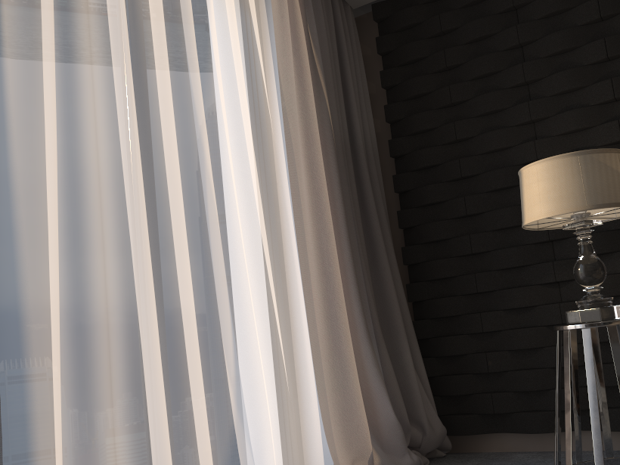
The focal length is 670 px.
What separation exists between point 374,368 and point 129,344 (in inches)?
51.9

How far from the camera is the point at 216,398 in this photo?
2142mm

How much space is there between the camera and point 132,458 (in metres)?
1.79

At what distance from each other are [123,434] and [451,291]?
2.02 m

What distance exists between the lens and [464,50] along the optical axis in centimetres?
342

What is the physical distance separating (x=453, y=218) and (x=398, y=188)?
0.36 metres

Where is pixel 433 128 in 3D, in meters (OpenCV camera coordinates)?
(0.66, -0.55, 3.51)

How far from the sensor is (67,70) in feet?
5.96

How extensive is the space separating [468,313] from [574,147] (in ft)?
3.19

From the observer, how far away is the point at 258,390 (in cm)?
233

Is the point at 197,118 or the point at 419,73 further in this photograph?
the point at 419,73

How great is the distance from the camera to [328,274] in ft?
9.41

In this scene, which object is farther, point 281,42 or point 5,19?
point 281,42

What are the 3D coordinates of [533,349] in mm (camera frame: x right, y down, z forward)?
(1078, 567, 3119)

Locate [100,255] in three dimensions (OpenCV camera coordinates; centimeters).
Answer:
(-53, 6, 176)

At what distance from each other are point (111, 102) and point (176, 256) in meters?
0.47

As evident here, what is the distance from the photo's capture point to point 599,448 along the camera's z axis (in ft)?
7.31

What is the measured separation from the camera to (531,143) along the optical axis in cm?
316

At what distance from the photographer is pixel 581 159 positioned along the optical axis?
7.78 ft

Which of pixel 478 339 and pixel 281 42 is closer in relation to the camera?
pixel 281 42

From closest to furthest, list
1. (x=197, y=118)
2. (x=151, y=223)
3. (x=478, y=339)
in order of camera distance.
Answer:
(x=151, y=223) → (x=197, y=118) → (x=478, y=339)

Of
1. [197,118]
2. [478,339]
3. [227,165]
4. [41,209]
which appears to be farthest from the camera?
[478,339]

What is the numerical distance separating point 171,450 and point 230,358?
34cm
